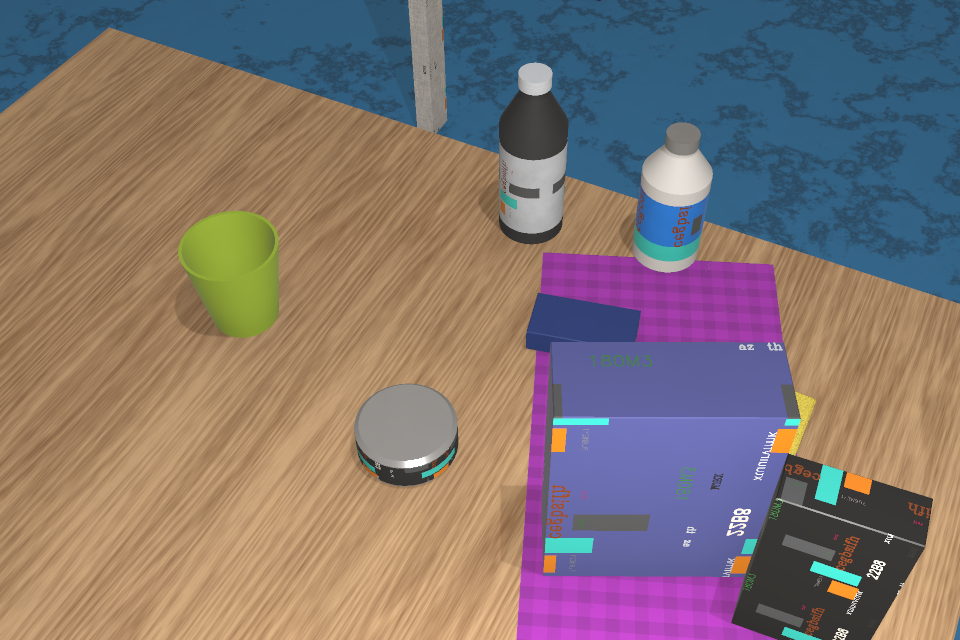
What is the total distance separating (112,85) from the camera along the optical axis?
4.112ft

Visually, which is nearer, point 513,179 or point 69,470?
point 69,470

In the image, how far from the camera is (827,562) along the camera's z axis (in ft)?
2.319

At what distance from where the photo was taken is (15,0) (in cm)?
299.9

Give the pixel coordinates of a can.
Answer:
(406, 434)

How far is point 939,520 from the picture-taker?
0.867 m

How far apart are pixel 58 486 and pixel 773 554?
0.569 metres

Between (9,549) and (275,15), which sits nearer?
(9,549)

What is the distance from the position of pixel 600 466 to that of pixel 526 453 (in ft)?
0.642

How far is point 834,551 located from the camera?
0.695m

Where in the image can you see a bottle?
(672, 202)

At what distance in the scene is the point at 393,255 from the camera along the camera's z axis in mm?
1068

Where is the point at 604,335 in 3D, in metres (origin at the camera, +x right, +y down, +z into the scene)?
(0.110, 0.014, 0.964)

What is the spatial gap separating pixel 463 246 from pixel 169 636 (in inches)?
18.05

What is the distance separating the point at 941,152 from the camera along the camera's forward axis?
8.311 ft

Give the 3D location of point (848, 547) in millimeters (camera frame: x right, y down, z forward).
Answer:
(232, 143, 686)

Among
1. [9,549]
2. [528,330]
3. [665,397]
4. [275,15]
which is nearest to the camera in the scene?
[665,397]

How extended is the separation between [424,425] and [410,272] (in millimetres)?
210

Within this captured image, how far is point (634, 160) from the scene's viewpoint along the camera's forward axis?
8.295 feet
